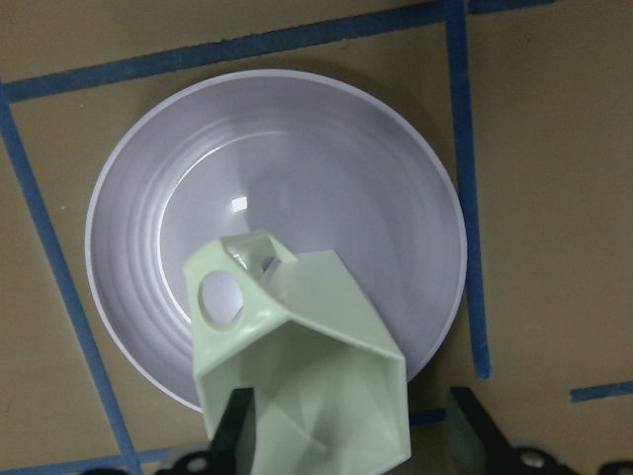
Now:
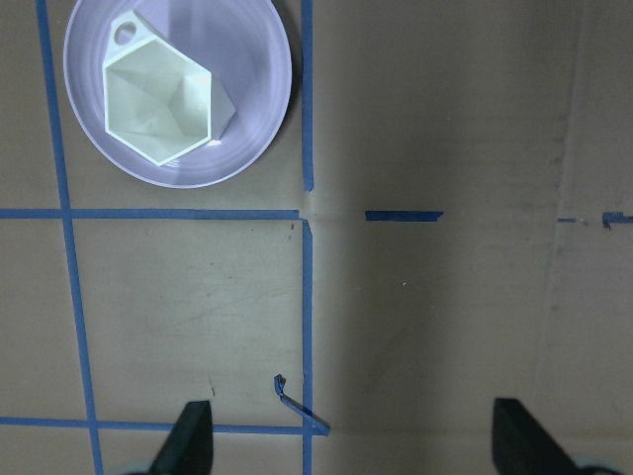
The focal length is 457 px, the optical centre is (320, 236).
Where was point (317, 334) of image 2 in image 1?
out of view
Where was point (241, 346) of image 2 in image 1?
out of view
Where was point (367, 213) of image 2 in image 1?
[572, 392]
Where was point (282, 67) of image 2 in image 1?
[441, 227]
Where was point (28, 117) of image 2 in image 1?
[47, 346]
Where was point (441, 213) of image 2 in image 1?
out of view
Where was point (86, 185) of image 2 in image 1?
[152, 421]
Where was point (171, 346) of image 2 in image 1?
out of view
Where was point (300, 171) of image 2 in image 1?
[470, 356]
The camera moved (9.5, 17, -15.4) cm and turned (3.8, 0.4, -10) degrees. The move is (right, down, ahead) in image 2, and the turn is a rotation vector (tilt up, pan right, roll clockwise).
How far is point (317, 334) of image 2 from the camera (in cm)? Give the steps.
In image 1: out of view, so can't triangulate
Depth ≈ 47.4 cm
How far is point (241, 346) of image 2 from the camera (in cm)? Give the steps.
In image 1: out of view, so can't triangulate
Depth ≈ 48.0 cm
